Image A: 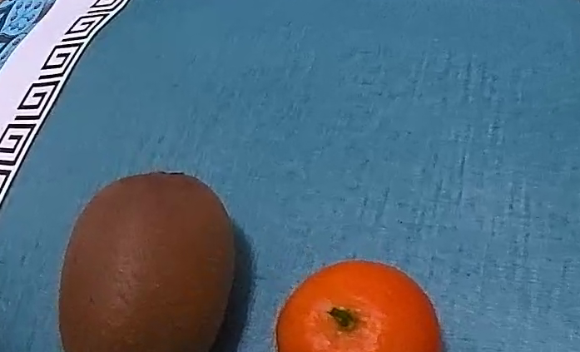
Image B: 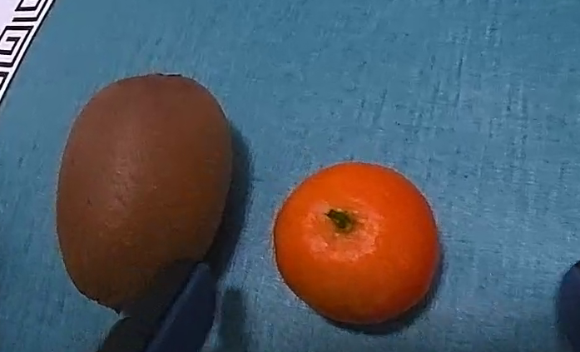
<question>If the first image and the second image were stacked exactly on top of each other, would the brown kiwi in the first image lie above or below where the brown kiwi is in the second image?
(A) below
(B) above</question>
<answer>(A)</answer>
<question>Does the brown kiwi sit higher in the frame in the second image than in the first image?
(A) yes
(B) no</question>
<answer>(A)</answer>
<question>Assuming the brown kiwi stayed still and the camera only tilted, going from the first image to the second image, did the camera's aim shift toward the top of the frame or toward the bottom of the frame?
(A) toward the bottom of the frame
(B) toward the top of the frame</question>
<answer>(A)</answer>
